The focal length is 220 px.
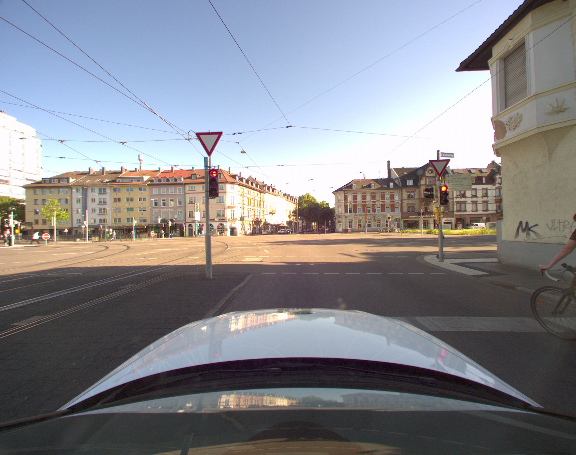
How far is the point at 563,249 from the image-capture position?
2753 mm

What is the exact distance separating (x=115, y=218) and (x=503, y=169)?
75193mm

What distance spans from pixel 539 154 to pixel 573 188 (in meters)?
1.30

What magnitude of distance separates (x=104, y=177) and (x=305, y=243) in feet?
235

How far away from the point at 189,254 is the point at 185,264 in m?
4.11

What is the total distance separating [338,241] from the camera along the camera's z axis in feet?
68.0

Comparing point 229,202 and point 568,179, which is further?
point 229,202

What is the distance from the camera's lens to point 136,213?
58.4m

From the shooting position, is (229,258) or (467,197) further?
(467,197)

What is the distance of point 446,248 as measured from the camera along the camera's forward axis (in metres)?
13.9

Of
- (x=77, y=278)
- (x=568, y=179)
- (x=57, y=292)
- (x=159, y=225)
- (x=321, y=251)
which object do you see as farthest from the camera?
(x=159, y=225)

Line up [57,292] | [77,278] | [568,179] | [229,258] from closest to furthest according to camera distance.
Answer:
[57,292]
[568,179]
[77,278]
[229,258]

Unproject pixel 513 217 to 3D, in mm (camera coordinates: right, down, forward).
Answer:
(7398, -278, 7206)

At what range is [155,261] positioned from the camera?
391 inches

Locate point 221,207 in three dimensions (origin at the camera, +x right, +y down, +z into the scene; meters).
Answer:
(-18.88, -5.10, 58.08)

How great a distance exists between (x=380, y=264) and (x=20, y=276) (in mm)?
12513

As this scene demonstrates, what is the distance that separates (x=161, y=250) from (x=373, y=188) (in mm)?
53387

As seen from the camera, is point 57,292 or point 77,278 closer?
point 57,292

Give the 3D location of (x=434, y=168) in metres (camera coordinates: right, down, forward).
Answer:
(5.99, -2.40, 9.05)

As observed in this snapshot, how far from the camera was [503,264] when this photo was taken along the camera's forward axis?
7.46m

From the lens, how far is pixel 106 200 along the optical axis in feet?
192

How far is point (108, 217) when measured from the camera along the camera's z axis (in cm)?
5851

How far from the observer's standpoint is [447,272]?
7.12m
